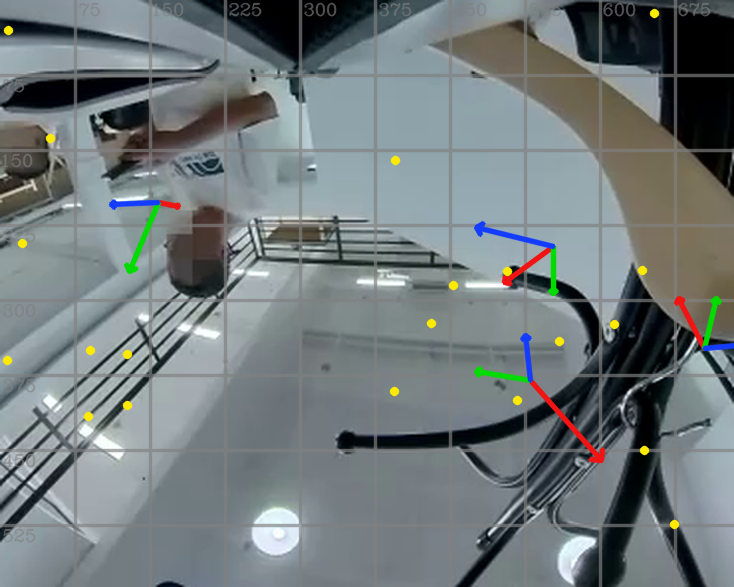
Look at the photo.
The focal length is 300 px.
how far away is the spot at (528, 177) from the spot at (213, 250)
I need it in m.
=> about 2.21 metres
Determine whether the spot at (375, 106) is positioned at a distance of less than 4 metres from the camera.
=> yes
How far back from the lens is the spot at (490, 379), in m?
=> about 5.35 metres
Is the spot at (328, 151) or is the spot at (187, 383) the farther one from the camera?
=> the spot at (187, 383)
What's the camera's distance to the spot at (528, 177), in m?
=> about 2.07 metres
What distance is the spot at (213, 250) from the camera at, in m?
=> about 0.83 metres
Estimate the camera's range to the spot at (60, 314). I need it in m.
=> about 1.94 metres
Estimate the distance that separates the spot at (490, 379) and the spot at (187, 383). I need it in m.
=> about 5.11 metres
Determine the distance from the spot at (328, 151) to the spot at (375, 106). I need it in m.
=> about 0.56 metres
